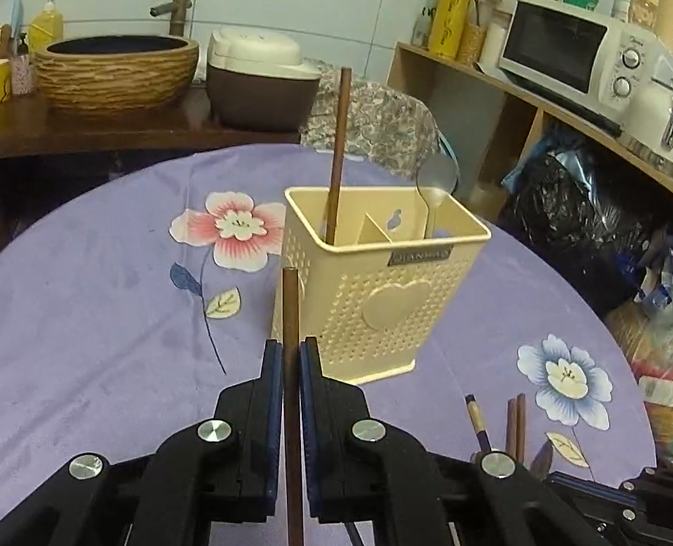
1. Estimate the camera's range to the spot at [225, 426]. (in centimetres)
Maybe 8.0 centimetres.
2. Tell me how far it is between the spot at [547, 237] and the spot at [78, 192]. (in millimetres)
That's roughly 1135 millimetres.
